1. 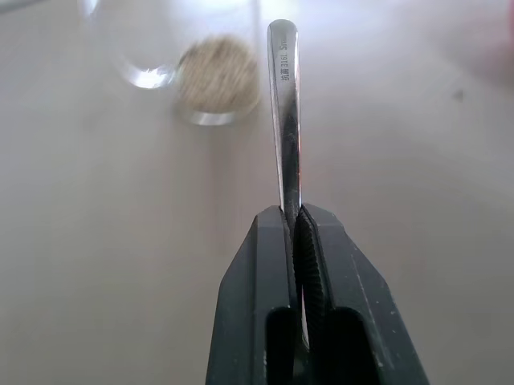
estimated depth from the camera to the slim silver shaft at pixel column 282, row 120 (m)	0.104
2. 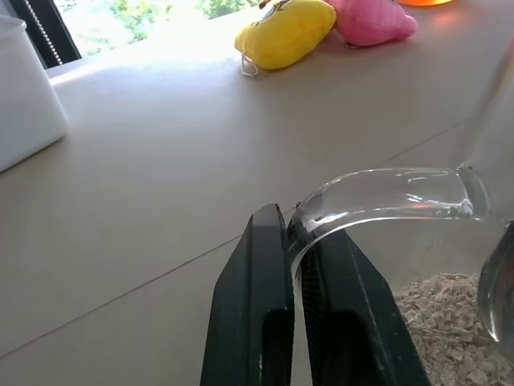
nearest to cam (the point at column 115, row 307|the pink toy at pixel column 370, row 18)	point at column 115, row 307
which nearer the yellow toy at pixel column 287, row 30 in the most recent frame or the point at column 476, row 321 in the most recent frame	point at column 476, row 321 in the most recent frame
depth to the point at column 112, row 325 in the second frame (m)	0.146
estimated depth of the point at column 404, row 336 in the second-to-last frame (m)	0.056
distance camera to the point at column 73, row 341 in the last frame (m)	0.144
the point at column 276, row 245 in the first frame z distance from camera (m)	0.073
